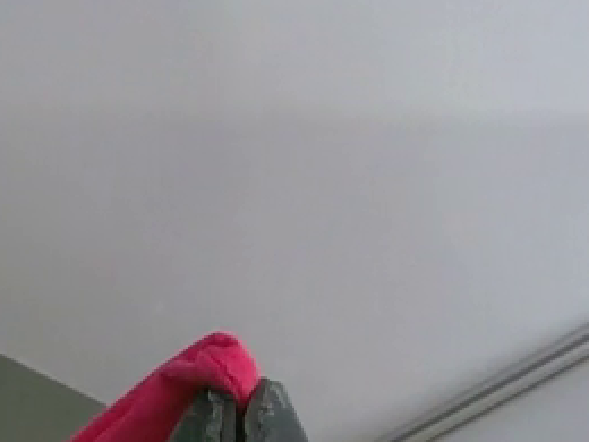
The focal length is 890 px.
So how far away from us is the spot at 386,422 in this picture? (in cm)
roughly 115.7 cm
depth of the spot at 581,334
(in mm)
roughly 1083 mm
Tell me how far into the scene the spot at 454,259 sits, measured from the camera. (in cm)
roughly 95.6 cm
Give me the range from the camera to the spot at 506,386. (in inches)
roughly 44.2 in
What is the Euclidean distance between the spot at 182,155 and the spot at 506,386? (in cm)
roughly 56.0 cm
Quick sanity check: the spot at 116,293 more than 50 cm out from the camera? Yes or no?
yes
